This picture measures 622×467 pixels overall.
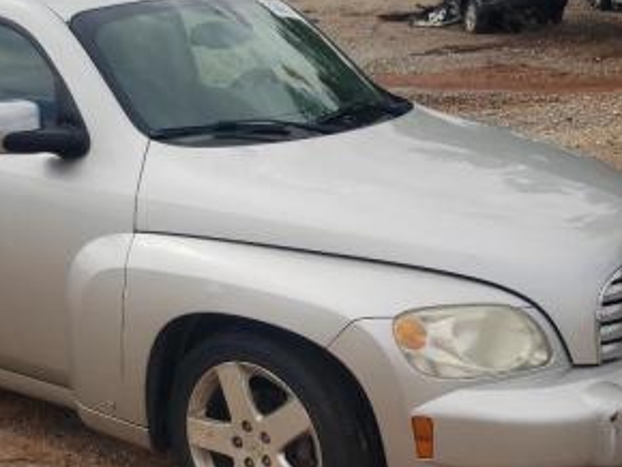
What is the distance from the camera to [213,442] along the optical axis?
3937mm

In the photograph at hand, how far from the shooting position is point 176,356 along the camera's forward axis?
4049 mm

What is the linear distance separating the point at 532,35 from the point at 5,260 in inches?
837

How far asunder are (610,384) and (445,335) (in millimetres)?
506

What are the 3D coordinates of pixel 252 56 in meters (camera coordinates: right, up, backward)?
(-0.22, 0.66, -4.77)

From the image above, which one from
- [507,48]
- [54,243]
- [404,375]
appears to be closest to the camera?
[404,375]

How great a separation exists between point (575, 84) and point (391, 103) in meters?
13.5

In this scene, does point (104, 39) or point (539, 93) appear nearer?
point (104, 39)

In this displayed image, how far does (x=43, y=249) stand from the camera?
4.23 metres

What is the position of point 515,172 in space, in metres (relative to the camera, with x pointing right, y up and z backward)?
(0.67, 0.20, -4.23)

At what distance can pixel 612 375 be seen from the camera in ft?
12.1

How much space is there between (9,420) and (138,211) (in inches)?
59.2

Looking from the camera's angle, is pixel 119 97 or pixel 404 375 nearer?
pixel 404 375

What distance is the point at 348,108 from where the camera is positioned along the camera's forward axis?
4.79 m

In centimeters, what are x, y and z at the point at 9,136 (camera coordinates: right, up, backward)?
(-96, 31, -403)

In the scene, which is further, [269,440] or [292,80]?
[292,80]

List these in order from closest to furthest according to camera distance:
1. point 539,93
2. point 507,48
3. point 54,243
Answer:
1. point 54,243
2. point 539,93
3. point 507,48

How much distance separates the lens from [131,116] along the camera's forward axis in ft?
13.8

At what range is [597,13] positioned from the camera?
28.9 meters

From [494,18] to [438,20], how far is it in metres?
2.23

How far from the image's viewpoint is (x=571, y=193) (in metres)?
4.09

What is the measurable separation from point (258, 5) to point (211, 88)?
2.80 feet

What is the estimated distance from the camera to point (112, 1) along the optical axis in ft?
15.2
